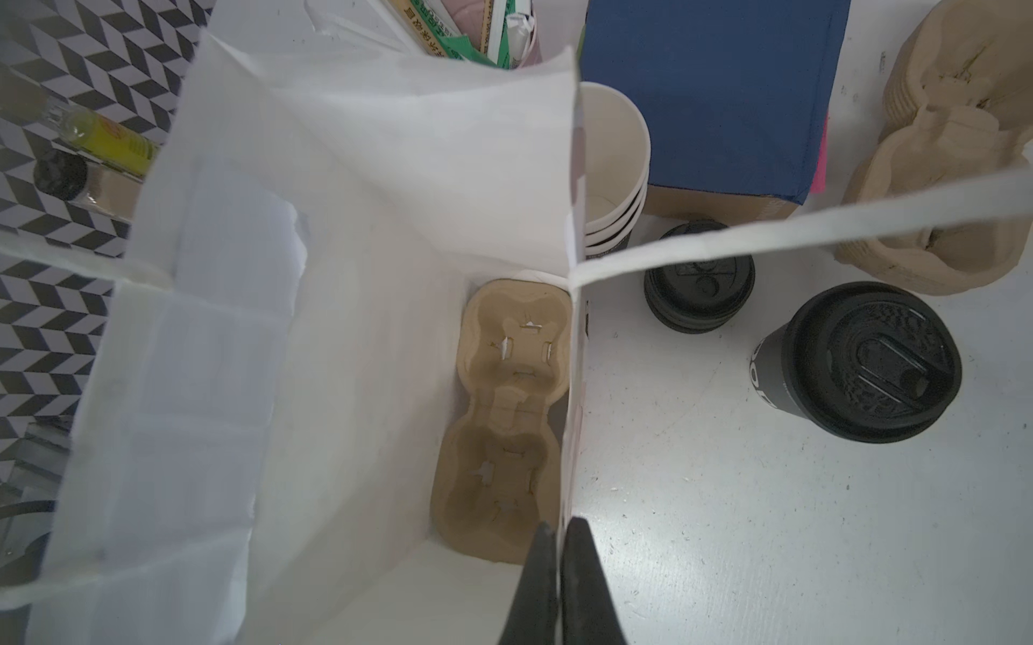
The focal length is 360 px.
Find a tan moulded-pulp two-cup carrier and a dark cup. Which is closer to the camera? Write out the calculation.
Tan moulded-pulp two-cup carrier: at (496, 478), depth ≈ 31.3 cm
Dark cup: at (858, 366), depth ≈ 20.5 cm
Comparison: 20.5 < 31.3
Answer: dark cup
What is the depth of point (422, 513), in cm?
28.0
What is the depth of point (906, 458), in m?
0.290
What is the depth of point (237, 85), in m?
0.116
